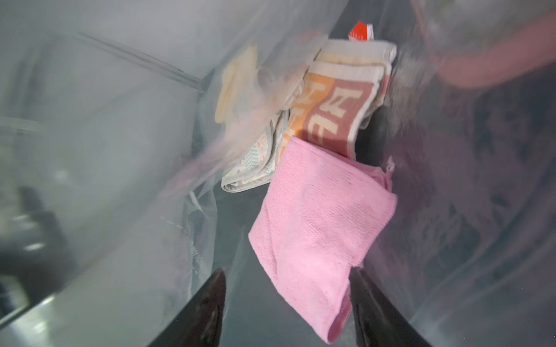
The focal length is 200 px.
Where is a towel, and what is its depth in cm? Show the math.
Location: (329, 204)
Edges: (287, 302), (348, 159)
Apparent size = sqrt((348 - 287)**2 + (302 - 159)**2) = 155 px
Actual size ~ 15.0 cm
Distance from the camera = focal length * actual size / apparent size = 200 * 15.0 / 155 = 19.4 cm
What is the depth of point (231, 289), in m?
0.379
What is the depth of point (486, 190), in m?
0.154
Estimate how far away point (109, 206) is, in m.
0.565
